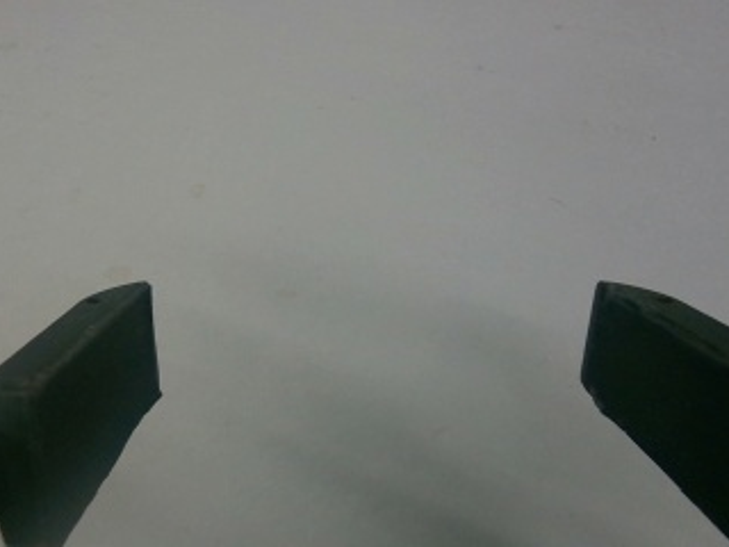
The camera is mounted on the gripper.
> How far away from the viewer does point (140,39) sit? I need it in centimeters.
25.1 centimeters.
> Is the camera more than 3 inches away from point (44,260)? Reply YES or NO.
YES.
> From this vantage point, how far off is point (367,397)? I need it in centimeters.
14.1 centimeters.
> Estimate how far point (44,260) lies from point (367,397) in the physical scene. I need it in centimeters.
12.3 centimeters.
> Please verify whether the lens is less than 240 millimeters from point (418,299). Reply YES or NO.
YES.
